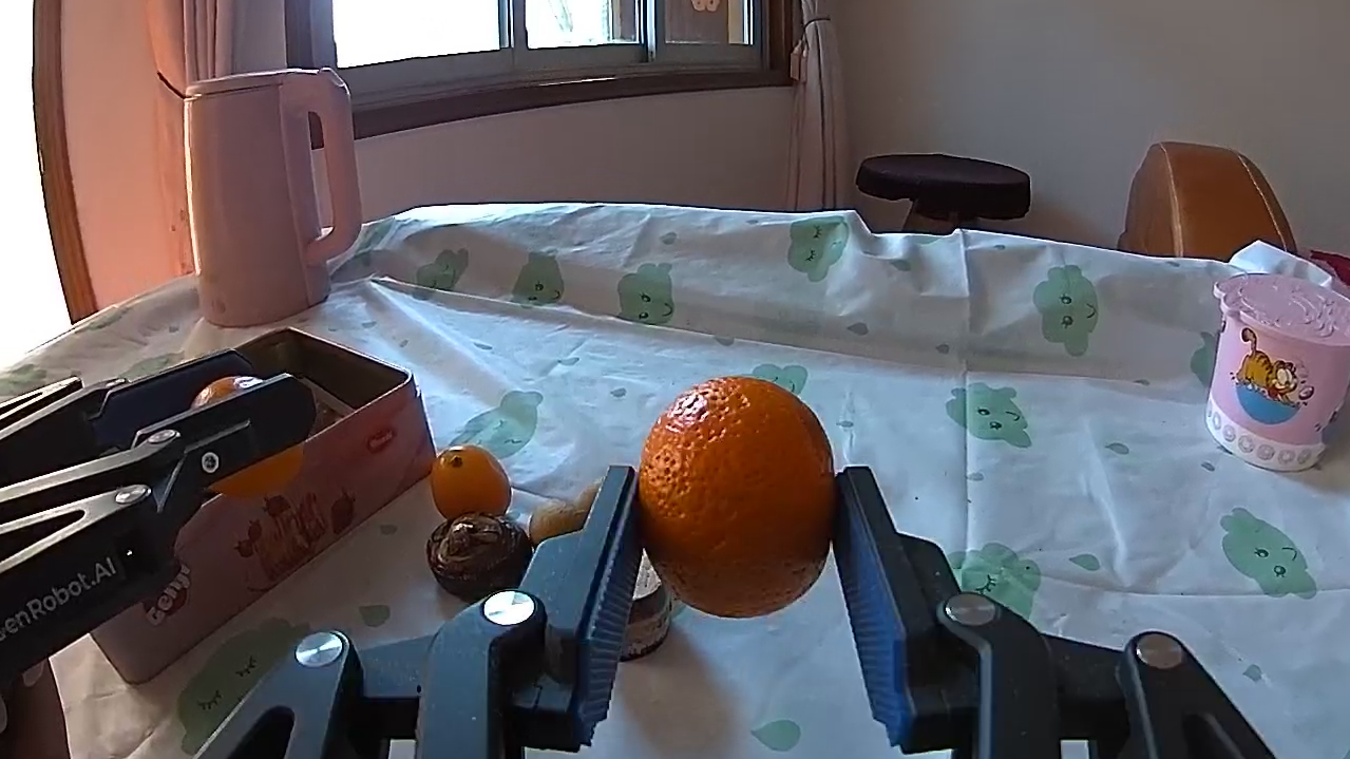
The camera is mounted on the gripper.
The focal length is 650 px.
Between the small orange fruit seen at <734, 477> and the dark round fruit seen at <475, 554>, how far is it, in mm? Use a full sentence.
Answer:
Between the dark round fruit seen at <475, 554> and the small orange fruit seen at <734, 477>, the distance is 151 millimeters.
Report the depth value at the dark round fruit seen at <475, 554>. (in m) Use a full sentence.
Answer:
The dark round fruit seen at <475, 554> lies at roughly 0.209 meters from the camera.
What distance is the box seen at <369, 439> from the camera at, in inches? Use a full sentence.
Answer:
The camera is separated from the box seen at <369, 439> by 9.8 inches.
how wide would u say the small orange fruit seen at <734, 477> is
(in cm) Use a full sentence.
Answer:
A grasp on the small orange fruit seen at <734, 477> requires a jaw opening of about 3.4 centimeters.
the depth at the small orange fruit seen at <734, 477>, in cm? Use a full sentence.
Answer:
Measured from the camera, the small orange fruit seen at <734, 477> is 10.5 centimeters away.
